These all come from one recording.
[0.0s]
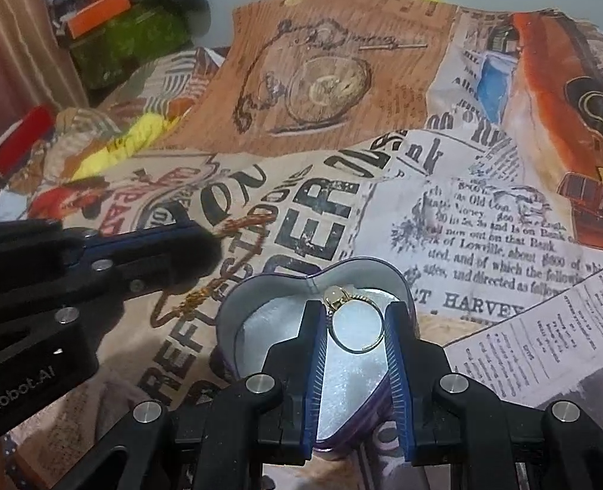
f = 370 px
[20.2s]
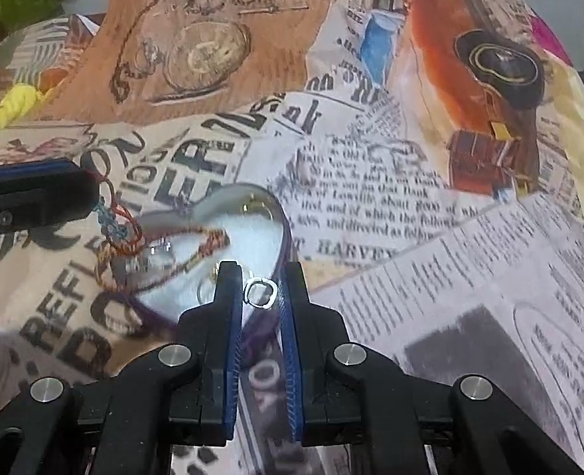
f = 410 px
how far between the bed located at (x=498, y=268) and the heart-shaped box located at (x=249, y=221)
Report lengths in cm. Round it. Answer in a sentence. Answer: The estimated distance from the heart-shaped box located at (x=249, y=221) to the bed located at (x=498, y=268) is 15 cm.
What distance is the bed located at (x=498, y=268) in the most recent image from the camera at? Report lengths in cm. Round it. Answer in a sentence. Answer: The bed located at (x=498, y=268) in the most recent image lies at roughly 23 cm from the camera.
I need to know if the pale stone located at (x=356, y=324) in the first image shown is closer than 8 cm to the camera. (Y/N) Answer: N.
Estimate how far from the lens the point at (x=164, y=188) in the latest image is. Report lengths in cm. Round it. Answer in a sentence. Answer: Measured from the camera, the point at (x=164, y=188) in the latest image is 27 cm away.
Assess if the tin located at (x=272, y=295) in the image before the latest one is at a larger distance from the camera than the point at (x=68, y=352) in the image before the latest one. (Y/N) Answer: Y.
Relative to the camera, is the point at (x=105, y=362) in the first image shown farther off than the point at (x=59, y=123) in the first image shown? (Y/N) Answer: N.
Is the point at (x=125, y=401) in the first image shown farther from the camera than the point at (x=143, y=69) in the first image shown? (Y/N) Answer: N.
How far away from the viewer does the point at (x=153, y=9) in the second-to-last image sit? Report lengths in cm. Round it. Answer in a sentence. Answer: The photo places the point at (x=153, y=9) in the second-to-last image at a depth of 128 cm.
